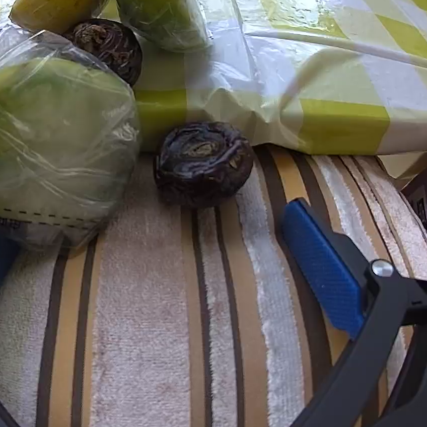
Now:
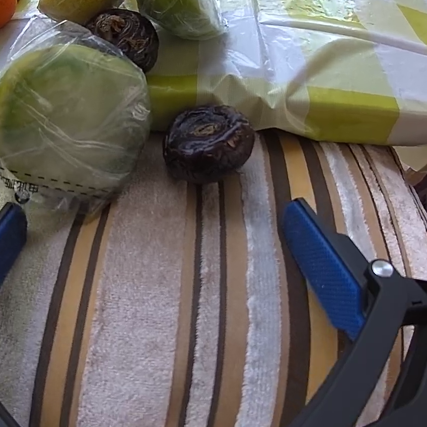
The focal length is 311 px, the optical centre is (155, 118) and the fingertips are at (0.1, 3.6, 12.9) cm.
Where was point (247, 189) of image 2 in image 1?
[245, 211]
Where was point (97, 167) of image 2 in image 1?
[84, 196]
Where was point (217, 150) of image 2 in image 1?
[219, 172]
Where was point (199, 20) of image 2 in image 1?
[189, 31]
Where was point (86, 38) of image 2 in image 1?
[67, 50]
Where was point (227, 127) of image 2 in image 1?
[226, 146]
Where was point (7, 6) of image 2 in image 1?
out of view
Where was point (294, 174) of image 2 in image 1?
[290, 190]
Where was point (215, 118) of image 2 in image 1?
[210, 136]
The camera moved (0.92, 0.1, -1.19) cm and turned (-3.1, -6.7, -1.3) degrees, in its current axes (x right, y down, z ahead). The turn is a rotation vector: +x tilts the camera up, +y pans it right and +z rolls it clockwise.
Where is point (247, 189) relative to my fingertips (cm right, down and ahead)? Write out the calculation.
Match in image 1: (245, 211)
Lens distortion: small
Corrected for the turn = (245, 211) rotated by (3.1, 6.7, 1.3) degrees = (282, 199)
Shift in x = 282 - 247 = 35 px
Pixels from centre = 282 - 155 = 127 px
Depth = (focal length · move right - pixels from centre · move ahead) / shift = (311 · 0.92 - 127 · (-1.19)) / 35 = (286.12 - (-151.13)) / 35 = 437.25 / 35 = 12.5 cm
Right of the camera ≈ 3.9 cm
Down from the camera ≈ 3.0 cm
Offset = (right, down, depth) - fingertips = (3.9, 3.0, 12.5) - (0.1, 3.6, 12.9) = (3.8, -0.6, -0.4) cm
Between the fingers? maybe
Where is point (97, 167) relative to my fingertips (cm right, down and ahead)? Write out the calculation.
Match in image 1: (84, 196)
Lens distortion: small
Corrected for the turn = (84, 196) rotated by (3.1, 6.7, 1.3) degrees = (121, 176)
Shift in x = 121 - 97 = 24 px
Pixels from centre = 121 - 155 = -34 px
Depth = (focal length · move right - pixels from centre · move ahead) / shift = (311 · 0.92 - (-34) · (-1.19)) / 24 = (286.12 - 40.46) / 24 = 245.66 / 24 = 10.2 cm
Right of the camera = (x - centre x) · depth / focal length = (97 - 155) · 10.2 / 311 = -1.9 cm
Down from the camera = (y - centre y) · depth / focal length = (167 - 118) · 10.2 / 311 = 1.6 cm
Offset = (right, down, depth) - fingertips = (-1.9, 1.6, 10.2) - (0.1, 3.6, 12.9) = (-2.0, -2.0, -2.7) cm
Between the fingers? no
